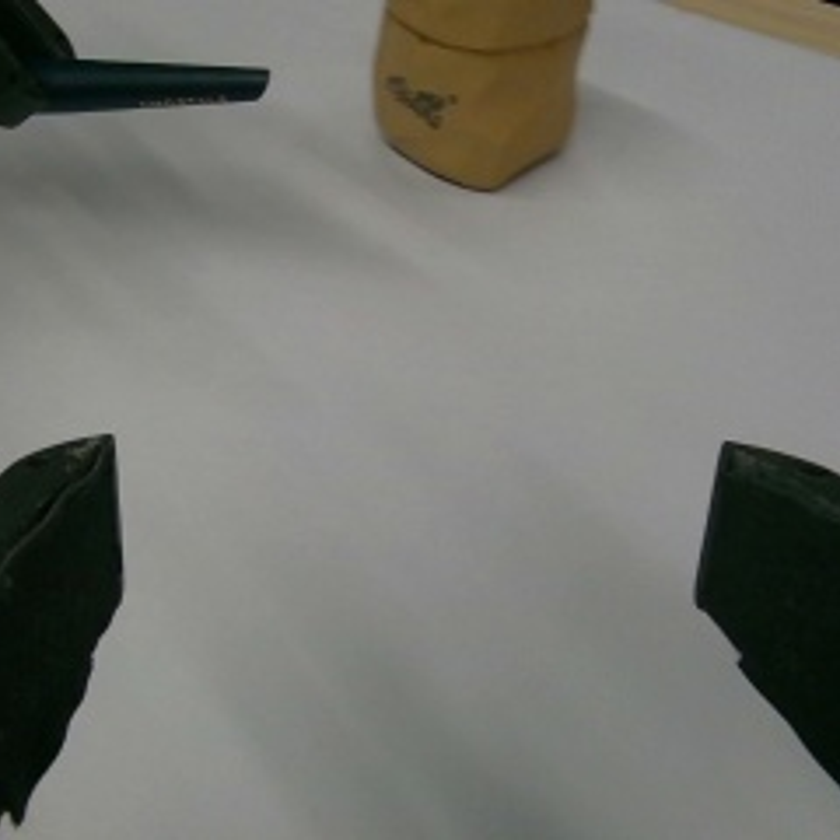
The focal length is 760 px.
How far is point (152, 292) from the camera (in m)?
0.29
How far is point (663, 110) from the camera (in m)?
0.33
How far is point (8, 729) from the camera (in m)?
0.07
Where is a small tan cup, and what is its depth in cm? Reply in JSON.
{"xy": [477, 57], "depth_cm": 26.8}
